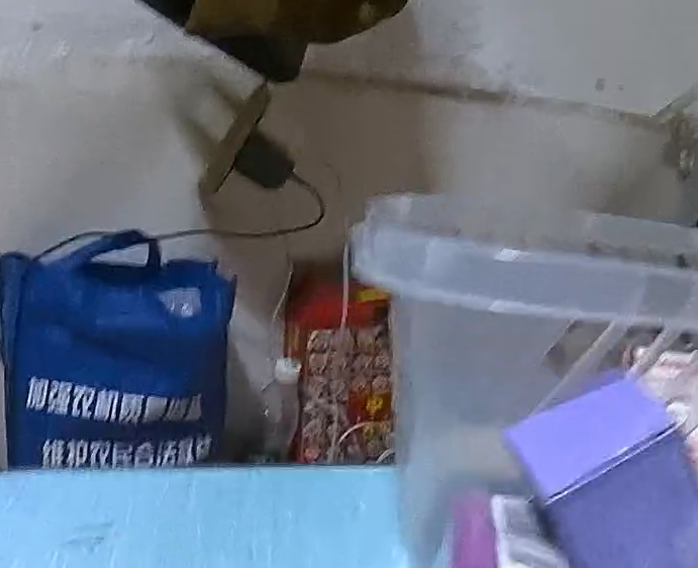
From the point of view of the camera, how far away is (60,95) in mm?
809

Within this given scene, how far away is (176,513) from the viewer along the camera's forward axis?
0.306 metres

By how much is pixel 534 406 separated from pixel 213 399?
25.81 inches

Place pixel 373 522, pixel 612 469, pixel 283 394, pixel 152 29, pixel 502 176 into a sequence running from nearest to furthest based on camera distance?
pixel 612 469
pixel 373 522
pixel 152 29
pixel 283 394
pixel 502 176

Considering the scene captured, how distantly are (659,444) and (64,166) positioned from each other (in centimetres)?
79.7

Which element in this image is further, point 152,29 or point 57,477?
point 152,29

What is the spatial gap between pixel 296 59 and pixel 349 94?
160 mm

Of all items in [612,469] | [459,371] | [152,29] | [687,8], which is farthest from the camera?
[687,8]

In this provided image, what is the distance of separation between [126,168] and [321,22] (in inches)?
11.57

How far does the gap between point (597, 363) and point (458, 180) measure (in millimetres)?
900

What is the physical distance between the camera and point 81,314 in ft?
2.432

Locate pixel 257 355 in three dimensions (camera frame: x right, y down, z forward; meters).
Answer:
(-0.121, 0.091, 0.986)

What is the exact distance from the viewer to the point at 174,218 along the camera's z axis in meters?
0.902

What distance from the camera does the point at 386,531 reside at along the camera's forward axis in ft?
0.998

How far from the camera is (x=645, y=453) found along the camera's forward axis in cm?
16.4

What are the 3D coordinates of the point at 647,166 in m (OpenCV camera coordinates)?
(0.507, -0.224, 1.235)

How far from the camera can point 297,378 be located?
0.967 meters

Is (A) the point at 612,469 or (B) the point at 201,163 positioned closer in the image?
(A) the point at 612,469

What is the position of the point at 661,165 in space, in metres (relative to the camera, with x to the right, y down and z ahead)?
(0.538, -0.231, 1.248)

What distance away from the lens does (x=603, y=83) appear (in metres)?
1.158

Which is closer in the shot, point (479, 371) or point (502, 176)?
point (479, 371)

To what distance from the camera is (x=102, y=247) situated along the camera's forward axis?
2.740 ft

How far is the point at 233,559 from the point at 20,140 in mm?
679
